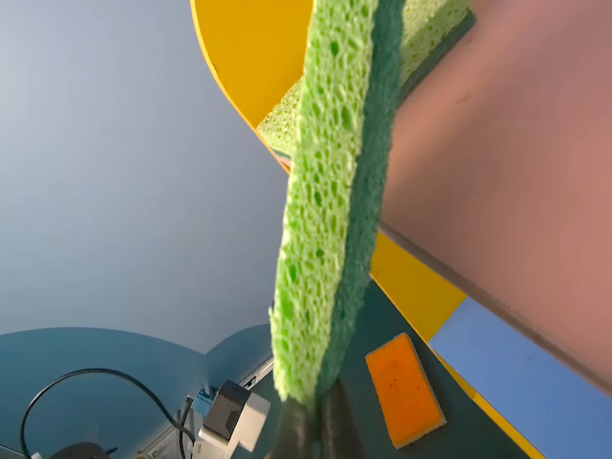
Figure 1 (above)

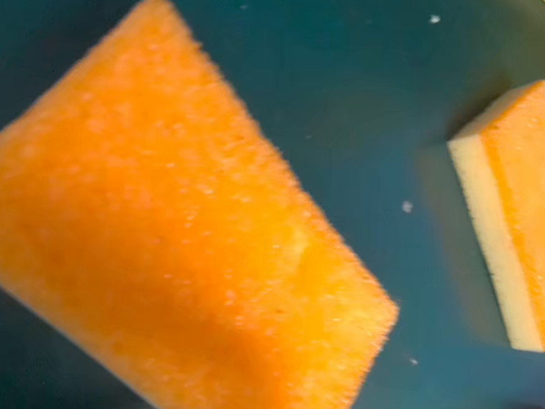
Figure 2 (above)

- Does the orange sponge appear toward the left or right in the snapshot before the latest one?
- right
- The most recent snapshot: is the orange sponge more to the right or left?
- left
